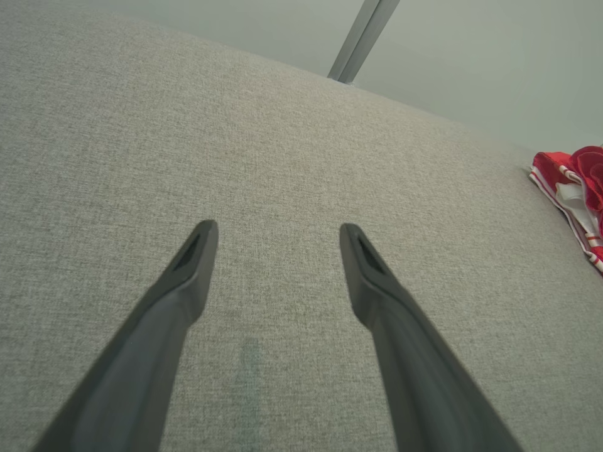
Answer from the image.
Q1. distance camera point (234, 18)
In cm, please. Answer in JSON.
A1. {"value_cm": 53.4}

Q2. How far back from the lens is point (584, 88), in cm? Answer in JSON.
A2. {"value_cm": 79.7}

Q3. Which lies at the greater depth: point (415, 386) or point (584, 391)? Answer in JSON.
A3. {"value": "point (584, 391)"}

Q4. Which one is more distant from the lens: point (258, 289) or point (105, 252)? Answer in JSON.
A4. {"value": "point (258, 289)"}

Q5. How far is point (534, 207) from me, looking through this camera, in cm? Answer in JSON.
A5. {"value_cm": 36.5}

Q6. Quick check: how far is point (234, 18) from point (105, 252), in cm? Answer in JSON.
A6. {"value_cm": 55.1}

